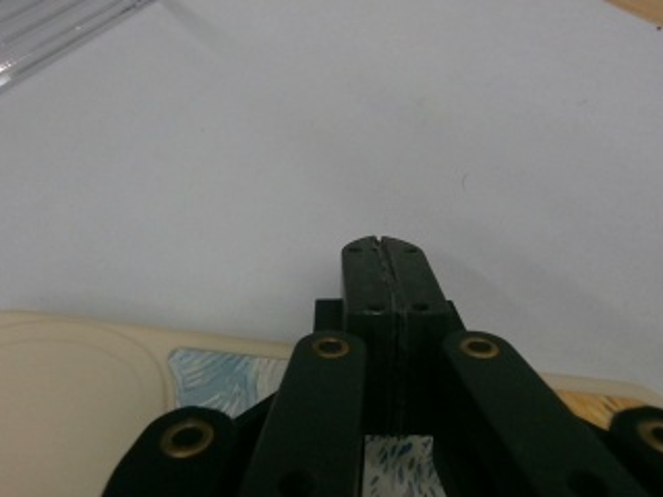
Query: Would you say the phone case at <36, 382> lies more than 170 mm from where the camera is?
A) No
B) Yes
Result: A
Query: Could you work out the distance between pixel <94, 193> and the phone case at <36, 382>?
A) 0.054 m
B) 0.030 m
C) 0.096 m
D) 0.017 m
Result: A
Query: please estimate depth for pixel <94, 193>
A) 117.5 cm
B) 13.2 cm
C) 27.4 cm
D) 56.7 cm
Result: B
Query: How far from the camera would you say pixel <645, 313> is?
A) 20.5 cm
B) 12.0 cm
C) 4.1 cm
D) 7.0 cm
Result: B
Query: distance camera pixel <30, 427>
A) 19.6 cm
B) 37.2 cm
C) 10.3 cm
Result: C
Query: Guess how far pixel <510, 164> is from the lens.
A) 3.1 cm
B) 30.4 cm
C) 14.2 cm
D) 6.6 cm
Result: C
